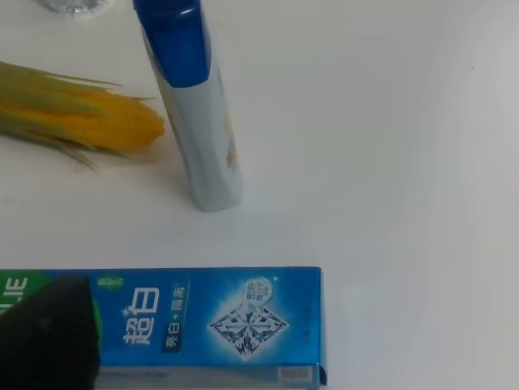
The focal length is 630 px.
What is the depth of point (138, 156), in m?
0.46
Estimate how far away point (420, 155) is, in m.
0.47
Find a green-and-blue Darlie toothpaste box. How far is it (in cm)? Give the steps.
Location: (200, 324)
Edges: (160, 268), (160, 376)
Size in the image = 376 - 268 = 108 px
Physical size ~ 5.9 cm
Distance from the camera = focal length * physical size / size in the image = 630 * 5.9 / 108 = 34.4 cm
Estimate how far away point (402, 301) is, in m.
0.40
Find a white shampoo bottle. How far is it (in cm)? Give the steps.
Location: (195, 112)
Edges: (161, 94), (220, 78)
Size in the image = sqrt((220 - 161)**2 + (94 - 78)**2) = 61 px
Physical size ~ 3.2 cm
Distance from the camera = focal length * physical size / size in the image = 630 * 3.2 / 61 = 33.0 cm
